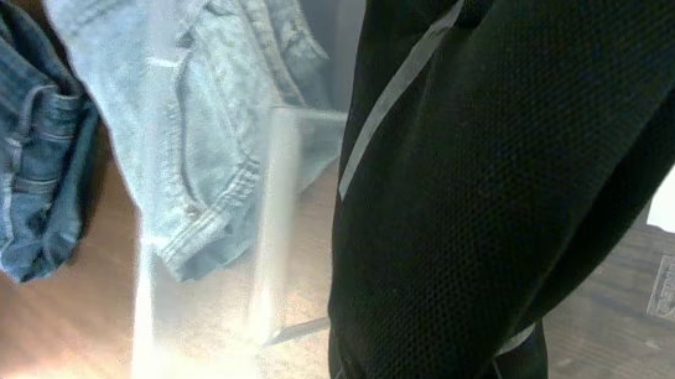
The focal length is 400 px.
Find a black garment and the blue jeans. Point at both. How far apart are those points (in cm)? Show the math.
Black garment: at (538, 128), depth ≈ 5.7 cm
Blue jeans: at (48, 117), depth ≈ 33.9 cm
Difference across the image ≈ 32.1 cm
Depth difference = 33.9 - 5.7 = 28.2 cm
Total distance = √(difference across the image² + depth difference²) = √(32.1² + 28.2²) = 42.7 cm
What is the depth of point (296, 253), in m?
0.276
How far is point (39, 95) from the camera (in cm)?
34.1
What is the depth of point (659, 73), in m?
0.054
